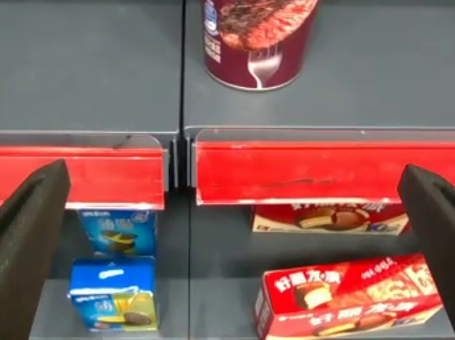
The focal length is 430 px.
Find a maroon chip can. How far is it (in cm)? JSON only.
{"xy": [263, 12], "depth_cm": 25.3}
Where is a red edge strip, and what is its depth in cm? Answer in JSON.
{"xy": [354, 168], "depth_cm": 29.2}
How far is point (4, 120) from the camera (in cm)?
27.1
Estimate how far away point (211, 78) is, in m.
0.304
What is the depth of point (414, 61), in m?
0.328
